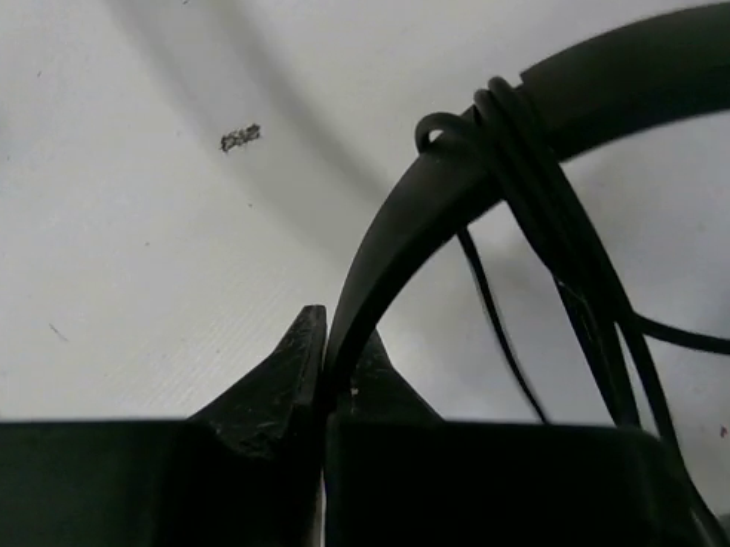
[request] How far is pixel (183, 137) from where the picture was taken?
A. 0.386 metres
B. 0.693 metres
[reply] A
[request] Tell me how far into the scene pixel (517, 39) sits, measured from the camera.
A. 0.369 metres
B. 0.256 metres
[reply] A
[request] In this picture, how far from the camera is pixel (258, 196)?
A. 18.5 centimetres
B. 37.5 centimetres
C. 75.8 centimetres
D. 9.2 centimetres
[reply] B
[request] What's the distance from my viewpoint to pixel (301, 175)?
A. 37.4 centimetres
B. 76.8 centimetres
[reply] A
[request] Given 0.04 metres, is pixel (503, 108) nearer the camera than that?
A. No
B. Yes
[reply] A
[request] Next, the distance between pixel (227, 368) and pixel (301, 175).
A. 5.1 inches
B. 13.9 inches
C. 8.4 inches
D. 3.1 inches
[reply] A
